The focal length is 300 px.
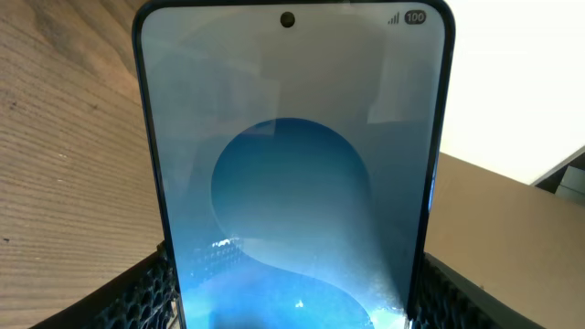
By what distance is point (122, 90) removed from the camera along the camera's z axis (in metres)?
0.196

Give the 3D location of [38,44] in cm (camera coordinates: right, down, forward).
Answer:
(-13.2, -6.2, 15.2)

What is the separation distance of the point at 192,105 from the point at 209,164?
1.5 cm

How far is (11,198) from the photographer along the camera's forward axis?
6.77 inches

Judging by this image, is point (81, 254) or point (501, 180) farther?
point (501, 180)

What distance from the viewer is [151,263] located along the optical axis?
0.083m

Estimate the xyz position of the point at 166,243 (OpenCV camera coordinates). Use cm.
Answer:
(-3.7, 2.3, 8.6)

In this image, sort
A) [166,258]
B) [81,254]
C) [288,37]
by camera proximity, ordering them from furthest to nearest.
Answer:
[81,254]
[166,258]
[288,37]

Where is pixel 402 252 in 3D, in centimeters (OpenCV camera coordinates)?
(3.1, 2.5, 8.4)

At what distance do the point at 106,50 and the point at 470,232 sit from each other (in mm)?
846

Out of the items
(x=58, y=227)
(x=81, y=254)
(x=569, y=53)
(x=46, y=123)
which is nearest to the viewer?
(x=46, y=123)

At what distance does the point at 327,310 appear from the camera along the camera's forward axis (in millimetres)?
91

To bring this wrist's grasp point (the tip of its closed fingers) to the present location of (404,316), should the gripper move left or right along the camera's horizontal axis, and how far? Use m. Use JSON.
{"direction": "right", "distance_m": 0.035}

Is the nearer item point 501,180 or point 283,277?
point 283,277

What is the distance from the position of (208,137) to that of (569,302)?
2.926 ft

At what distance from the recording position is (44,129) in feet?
0.557

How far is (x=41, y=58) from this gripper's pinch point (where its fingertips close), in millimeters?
171

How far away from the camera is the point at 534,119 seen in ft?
1.768

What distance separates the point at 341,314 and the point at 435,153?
56mm

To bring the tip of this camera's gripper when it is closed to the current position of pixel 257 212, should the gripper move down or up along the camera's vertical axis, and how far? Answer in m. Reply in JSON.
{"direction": "up", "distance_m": 0.021}

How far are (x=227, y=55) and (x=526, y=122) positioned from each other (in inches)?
26.35

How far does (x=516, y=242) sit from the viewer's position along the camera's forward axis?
28.07 inches

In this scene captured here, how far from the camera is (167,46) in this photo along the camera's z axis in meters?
0.069

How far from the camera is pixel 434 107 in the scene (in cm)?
7.1

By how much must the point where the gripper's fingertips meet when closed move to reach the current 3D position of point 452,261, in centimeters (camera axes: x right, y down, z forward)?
(40.2, 21.3, 65.5)

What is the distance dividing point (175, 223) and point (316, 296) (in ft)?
0.154

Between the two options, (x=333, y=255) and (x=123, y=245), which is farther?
(x=123, y=245)
